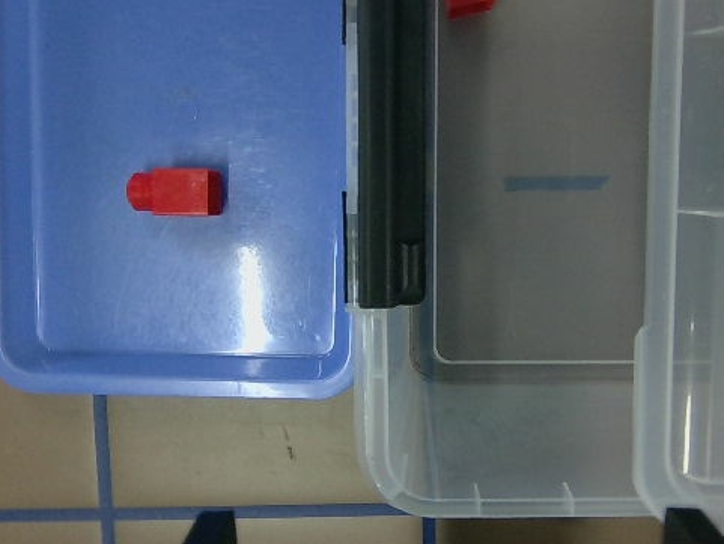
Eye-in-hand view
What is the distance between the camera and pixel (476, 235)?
Approx. 48.9 centimeters.
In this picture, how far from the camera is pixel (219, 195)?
Approx. 49.1 centimeters.
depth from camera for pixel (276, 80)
Approx. 48.8 centimeters.
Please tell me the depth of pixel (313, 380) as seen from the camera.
Approx. 48.6 centimeters.
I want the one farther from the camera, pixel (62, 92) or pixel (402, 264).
Pixel (62, 92).
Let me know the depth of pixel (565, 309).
Approx. 49.1 centimeters.
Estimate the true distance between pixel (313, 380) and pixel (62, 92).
Approx. 26.7 centimeters.
